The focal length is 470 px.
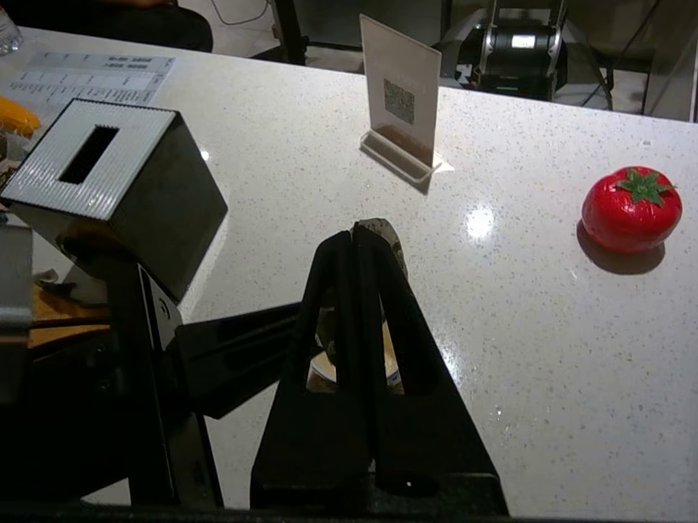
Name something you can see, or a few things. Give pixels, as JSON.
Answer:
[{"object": "tea bag", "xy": [382, 228]}]

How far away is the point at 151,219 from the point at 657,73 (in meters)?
1.675

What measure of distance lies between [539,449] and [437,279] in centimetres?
17.6

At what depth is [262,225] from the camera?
0.545 m

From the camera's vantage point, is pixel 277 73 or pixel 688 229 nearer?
pixel 688 229

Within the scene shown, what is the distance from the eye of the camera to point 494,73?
50.82 inches

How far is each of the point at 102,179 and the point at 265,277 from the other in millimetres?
191

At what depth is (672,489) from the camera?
37.0 cm

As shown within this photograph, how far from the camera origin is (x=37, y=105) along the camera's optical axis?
716 mm

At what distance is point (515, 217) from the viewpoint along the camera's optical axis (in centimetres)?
50.8

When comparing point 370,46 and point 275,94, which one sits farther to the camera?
point 275,94

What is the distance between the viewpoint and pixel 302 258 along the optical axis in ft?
1.694

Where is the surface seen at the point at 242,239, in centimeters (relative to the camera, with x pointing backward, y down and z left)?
(-53.9, -2.5, 12.5)

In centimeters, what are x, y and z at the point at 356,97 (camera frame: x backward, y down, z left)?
(-63.3, -22.1, -0.9)

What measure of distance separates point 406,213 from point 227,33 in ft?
6.503

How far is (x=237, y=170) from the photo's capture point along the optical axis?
59.3 cm

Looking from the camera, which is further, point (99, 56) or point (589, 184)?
point (99, 56)

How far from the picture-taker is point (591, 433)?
0.395 meters
